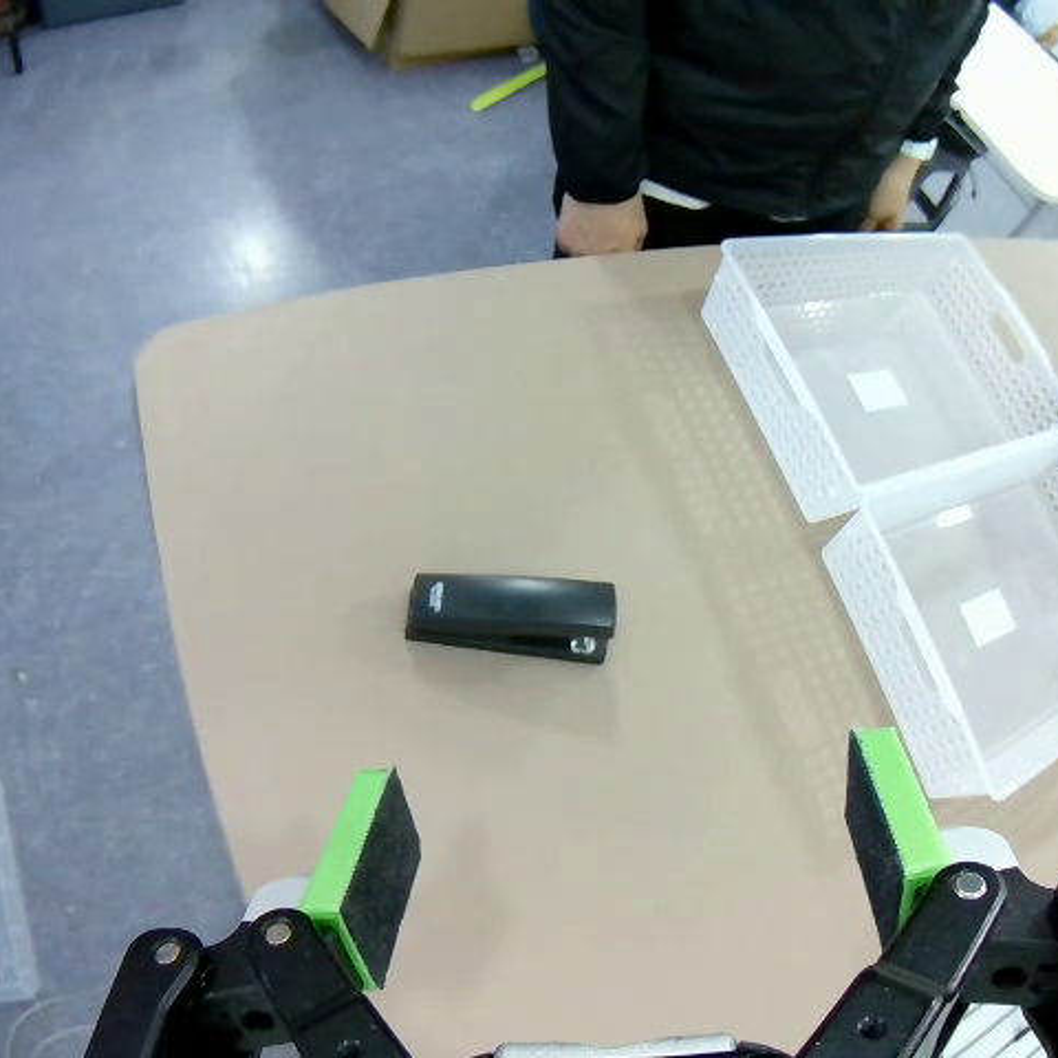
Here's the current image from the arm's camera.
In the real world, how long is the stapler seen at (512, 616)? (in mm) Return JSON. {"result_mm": 113}
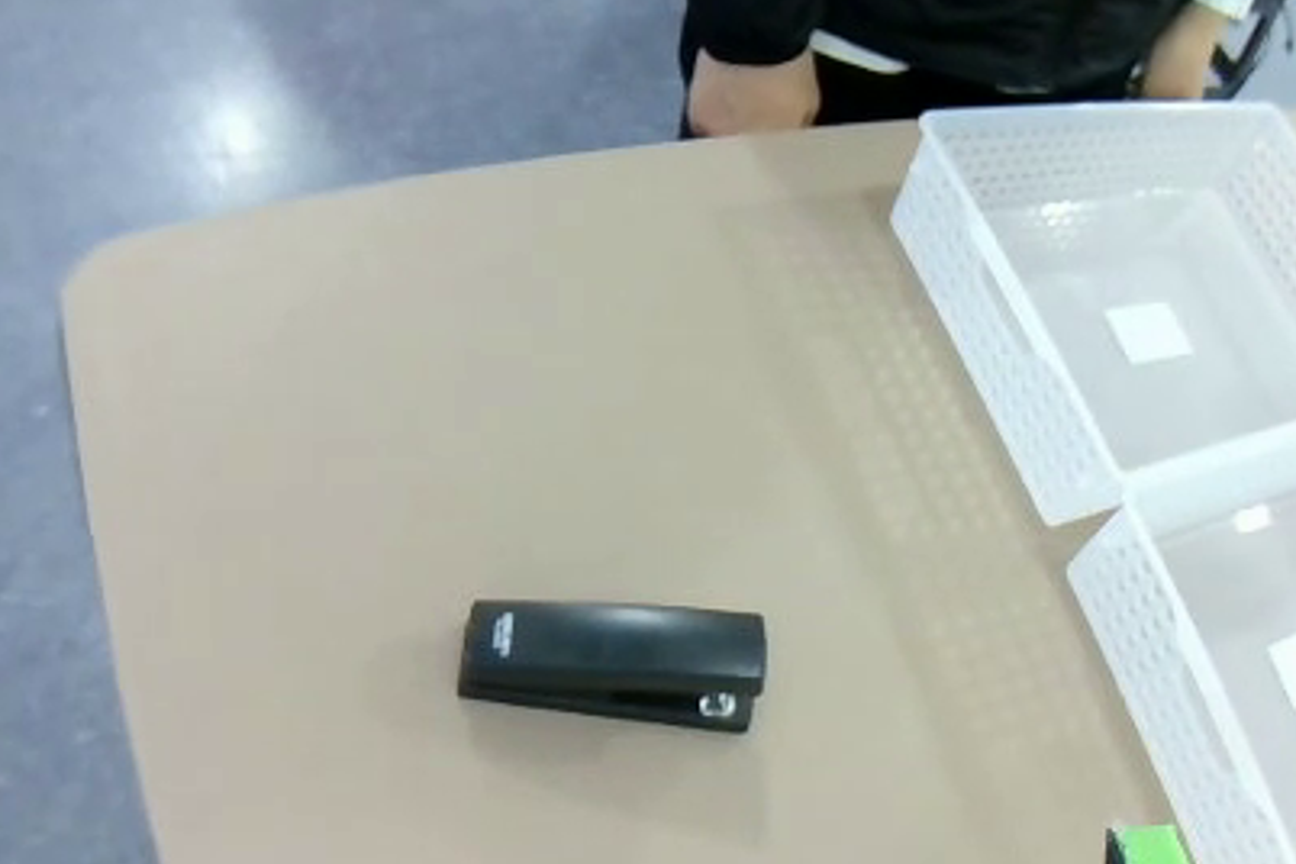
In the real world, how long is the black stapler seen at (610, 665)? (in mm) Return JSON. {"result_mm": 113}
